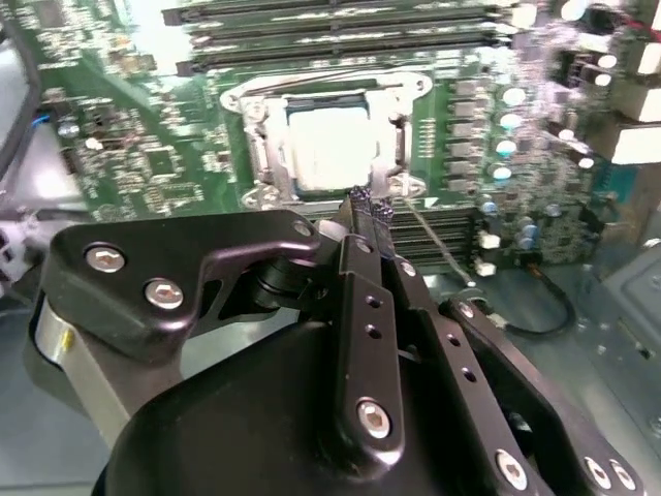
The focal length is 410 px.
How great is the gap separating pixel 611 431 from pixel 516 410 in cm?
11.4

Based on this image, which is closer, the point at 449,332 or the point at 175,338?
the point at 175,338

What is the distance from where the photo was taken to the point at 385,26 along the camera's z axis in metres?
0.185

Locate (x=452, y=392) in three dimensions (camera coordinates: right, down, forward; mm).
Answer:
(23, 27, 77)

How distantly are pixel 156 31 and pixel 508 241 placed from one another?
22.3cm

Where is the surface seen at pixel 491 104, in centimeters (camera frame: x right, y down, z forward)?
(8.2, -7.1, 20.6)

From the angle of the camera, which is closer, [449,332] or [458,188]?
[449,332]

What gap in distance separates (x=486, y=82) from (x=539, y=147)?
0.161 ft

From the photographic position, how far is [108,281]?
0.068m

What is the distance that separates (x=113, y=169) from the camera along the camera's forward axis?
0.224 metres

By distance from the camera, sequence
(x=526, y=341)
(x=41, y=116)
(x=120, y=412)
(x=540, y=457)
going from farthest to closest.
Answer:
(x=526, y=341) → (x=41, y=116) → (x=540, y=457) → (x=120, y=412)

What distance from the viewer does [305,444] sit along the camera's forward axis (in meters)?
0.062

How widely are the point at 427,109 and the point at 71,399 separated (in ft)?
0.627

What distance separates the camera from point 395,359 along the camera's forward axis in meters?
0.077

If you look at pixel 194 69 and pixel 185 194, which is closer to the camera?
pixel 194 69

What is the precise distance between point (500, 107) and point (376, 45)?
7.1 cm

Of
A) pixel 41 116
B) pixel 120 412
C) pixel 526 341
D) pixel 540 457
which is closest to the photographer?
pixel 120 412

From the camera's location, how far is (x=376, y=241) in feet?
0.428

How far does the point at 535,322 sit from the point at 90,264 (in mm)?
224

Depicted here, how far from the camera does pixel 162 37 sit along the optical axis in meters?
0.188

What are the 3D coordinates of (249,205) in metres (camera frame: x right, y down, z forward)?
(-0.046, -0.023, 0.236)

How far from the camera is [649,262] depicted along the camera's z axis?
0.197m

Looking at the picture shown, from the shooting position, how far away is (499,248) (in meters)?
0.256
